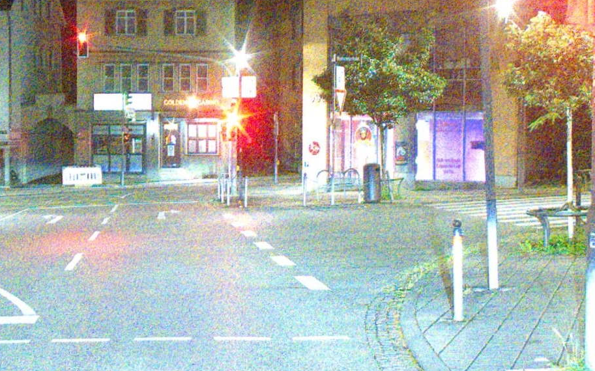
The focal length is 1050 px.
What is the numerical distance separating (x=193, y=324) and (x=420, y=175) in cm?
3775

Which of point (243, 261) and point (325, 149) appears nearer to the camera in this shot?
point (243, 261)

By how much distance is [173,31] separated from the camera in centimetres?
6159

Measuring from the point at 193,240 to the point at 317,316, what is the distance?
10399 mm

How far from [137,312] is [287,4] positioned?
5927 cm

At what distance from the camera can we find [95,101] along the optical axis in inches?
2420

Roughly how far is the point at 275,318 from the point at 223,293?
2.11 meters

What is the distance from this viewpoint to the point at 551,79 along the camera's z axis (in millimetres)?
15923

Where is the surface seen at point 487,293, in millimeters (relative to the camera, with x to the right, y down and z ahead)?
(2034, 1114, 11727)

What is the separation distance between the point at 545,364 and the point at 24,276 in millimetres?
8527

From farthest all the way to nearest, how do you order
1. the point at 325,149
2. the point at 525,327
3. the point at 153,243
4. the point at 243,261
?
the point at 325,149, the point at 153,243, the point at 243,261, the point at 525,327

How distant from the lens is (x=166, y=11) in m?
61.7

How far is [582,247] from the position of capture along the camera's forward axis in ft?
51.2

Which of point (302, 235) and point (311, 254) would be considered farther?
point (302, 235)

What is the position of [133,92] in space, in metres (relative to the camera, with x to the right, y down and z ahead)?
(-9.66, -5.29, 61.71)

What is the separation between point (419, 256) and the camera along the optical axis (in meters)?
16.1

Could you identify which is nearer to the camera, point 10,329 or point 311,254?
point 10,329

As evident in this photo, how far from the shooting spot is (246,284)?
13.2 metres

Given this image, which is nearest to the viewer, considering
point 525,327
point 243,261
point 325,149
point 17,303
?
point 525,327

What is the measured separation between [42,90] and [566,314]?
58735 millimetres

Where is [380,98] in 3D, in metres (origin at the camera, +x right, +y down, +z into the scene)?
(2.48, -2.48, 31.99)

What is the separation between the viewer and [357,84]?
106 ft

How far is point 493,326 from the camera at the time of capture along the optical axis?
9.63 meters
